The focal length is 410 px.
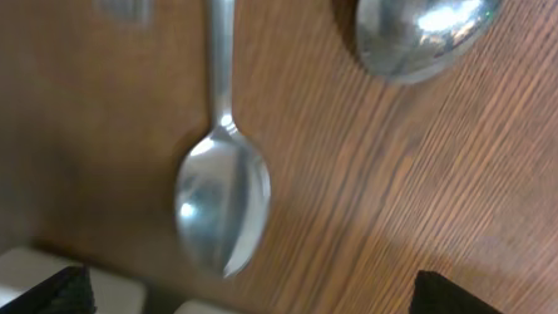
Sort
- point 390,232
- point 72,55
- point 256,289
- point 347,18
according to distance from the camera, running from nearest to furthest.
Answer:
1. point 347,18
2. point 72,55
3. point 390,232
4. point 256,289

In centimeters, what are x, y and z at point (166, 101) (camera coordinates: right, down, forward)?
(-4.8, -2.4, 16.9)

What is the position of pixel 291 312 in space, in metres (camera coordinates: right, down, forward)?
(0.006, 0.081, 0.219)

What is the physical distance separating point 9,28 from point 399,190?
0.18 metres

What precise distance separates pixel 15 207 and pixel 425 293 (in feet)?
0.70

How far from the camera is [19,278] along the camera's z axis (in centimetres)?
19.8

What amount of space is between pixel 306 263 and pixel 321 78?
93mm

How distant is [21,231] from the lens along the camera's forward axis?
22.0 cm

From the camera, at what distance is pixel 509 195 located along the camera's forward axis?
169mm

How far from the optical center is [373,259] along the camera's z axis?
0.19m

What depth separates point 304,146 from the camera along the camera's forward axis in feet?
0.56

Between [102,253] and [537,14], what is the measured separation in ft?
0.73

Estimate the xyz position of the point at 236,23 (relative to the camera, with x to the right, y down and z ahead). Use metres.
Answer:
(-0.016, -0.050, 0.150)

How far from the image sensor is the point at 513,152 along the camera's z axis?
16.0 cm

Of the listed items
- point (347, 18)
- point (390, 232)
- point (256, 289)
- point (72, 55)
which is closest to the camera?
point (347, 18)

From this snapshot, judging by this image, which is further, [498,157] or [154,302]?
[154,302]

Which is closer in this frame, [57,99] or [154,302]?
[57,99]

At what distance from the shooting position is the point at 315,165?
0.17 metres

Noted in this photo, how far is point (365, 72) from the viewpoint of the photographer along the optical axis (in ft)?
0.50

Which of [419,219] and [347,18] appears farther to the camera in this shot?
[419,219]

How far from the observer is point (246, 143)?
174mm

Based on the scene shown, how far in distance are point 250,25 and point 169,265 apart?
134 millimetres

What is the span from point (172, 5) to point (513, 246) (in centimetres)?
17.1
